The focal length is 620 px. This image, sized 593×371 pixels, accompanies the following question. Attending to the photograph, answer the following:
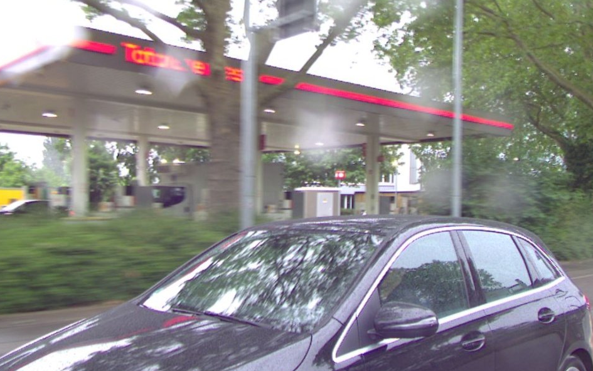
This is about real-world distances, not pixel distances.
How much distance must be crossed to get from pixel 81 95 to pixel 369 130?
15.2 metres

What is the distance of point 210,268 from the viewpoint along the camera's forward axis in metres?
3.94

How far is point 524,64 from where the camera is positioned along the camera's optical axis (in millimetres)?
39538

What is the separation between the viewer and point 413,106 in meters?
25.0

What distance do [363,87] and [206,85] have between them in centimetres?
893

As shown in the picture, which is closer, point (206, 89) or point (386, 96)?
point (206, 89)

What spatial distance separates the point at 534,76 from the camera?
38209 millimetres

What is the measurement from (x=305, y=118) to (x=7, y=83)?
12533 mm

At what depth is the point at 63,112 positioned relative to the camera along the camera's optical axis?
24.6 m

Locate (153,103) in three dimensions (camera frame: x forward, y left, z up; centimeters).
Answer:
(2201, 515, 283)

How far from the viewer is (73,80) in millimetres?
18207

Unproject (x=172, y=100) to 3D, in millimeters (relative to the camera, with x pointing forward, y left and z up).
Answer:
(21879, 4435, 2913)

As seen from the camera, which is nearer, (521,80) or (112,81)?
(112,81)

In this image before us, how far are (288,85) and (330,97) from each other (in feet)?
16.9

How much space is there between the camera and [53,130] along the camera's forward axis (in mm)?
31238

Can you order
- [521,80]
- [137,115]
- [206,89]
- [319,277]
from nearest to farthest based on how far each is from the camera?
1. [319,277]
2. [206,89]
3. [137,115]
4. [521,80]

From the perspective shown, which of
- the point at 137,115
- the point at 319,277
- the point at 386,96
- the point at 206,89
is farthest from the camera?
the point at 137,115

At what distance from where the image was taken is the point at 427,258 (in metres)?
3.79

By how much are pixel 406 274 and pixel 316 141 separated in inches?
1254

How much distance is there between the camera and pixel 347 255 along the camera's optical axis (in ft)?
14.7

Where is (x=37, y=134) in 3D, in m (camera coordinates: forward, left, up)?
(31.16, 13.46, 2.58)

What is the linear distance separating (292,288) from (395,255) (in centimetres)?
150

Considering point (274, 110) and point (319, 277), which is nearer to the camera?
point (319, 277)
